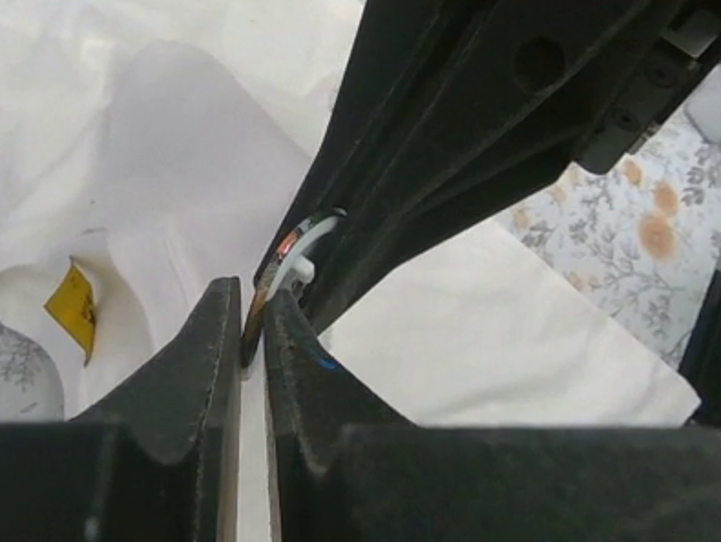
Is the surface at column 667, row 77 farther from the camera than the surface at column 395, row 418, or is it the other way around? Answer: the surface at column 667, row 77
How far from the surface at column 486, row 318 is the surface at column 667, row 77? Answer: 36.8 centimetres
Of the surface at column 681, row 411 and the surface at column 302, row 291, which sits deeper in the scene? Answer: the surface at column 681, row 411
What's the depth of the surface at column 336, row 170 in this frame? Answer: 14.7 centimetres
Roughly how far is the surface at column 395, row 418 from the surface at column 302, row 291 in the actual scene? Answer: 7.1 centimetres
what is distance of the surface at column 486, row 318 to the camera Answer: 50.7 centimetres
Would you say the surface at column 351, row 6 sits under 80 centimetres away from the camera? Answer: yep
